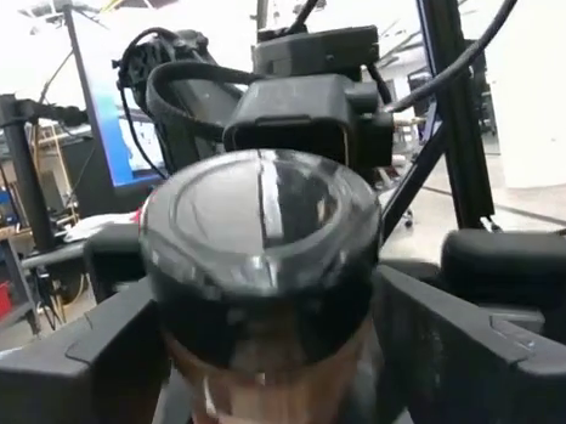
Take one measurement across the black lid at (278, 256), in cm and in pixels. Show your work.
Physical span: about 4.5 cm
Edge pixels: (146, 262), (376, 252)
Span in the image = sqrt((376 - 146)^2 + (262 - 252)^2) = 230 px
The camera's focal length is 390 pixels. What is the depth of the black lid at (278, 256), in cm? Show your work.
Distance from the camera = focal length * physical span / span in the image = 390 * 4.5 / 230 = 7.6 cm
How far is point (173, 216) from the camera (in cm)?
8.1
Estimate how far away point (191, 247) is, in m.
0.07
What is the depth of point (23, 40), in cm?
362.0
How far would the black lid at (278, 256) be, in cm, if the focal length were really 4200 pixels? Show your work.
Distance from the camera = focal length * physical span / span in the image = 4200 * 4.5 / 230 = 82.2 cm
